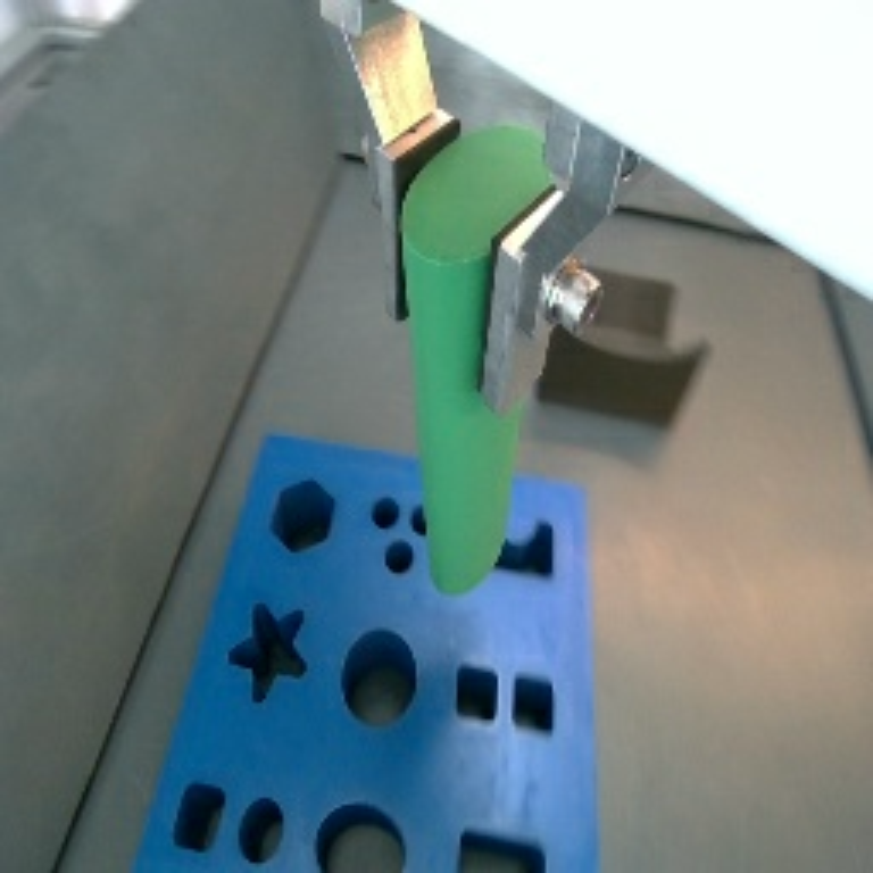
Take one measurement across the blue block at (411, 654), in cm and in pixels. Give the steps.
True span ≈ 22.9 cm
Opposite edges: (199, 654), (591, 654)
Apparent span = 591 − 199 = 392 px
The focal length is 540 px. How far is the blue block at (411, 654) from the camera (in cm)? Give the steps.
Depth = focal length × true span / apparent span = 540 × 22.9 / 392 = 31.5 cm
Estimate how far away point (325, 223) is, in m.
0.577
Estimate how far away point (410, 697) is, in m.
0.344
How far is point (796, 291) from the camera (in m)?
0.544
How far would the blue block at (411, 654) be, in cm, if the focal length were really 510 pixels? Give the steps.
Depth = focal length × true span / apparent span = 510 × 22.9 / 392 = 29.8 cm
